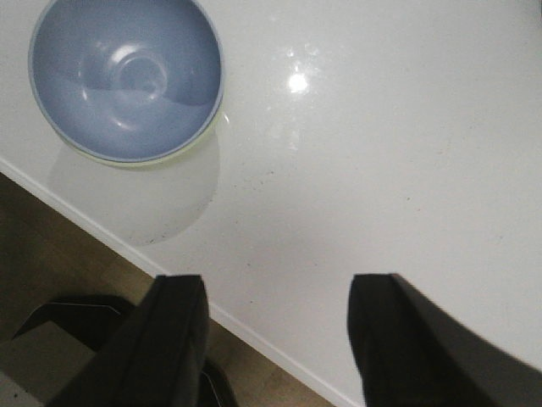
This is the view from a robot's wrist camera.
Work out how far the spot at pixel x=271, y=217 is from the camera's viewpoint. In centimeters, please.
Approximately 34.6 centimeters.
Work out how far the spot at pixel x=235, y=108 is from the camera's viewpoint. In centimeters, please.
Approximately 37.4 centimeters.
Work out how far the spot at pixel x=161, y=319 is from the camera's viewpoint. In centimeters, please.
Approximately 9.2 centimeters.
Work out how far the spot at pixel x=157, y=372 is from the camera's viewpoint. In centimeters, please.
Approximately 7.7 centimeters.
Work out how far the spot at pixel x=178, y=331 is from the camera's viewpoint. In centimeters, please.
Approximately 8.7 centimeters.
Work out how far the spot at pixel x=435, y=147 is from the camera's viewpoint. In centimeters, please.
Approximately 37.2 centimeters.
